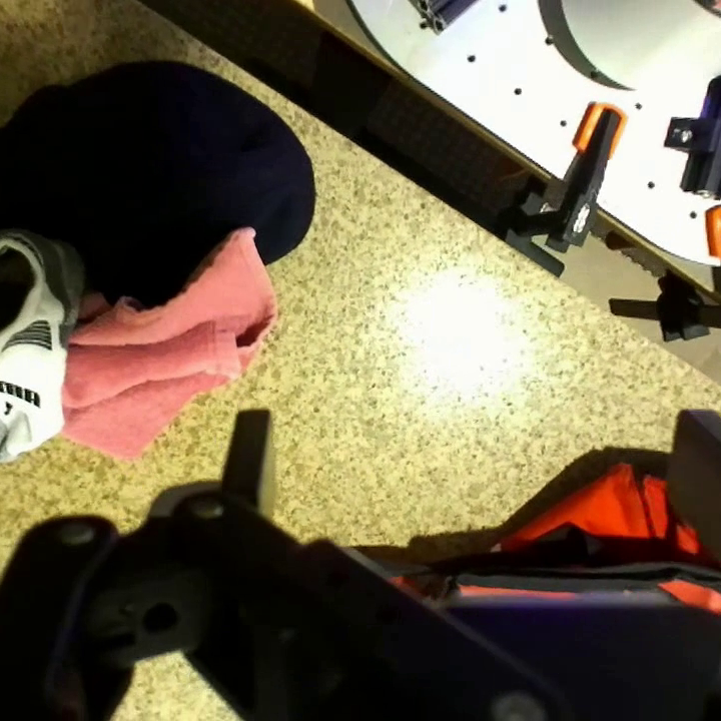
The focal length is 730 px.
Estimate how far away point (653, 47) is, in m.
0.446
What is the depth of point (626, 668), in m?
0.085
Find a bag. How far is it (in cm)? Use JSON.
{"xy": [595, 516], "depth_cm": 52.0}
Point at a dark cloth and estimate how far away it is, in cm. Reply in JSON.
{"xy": [134, 170], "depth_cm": 41.7}
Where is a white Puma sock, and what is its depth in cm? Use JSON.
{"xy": [9, 351], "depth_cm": 42.3}
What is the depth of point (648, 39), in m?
0.443
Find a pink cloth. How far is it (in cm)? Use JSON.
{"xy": [164, 362], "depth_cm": 46.9}
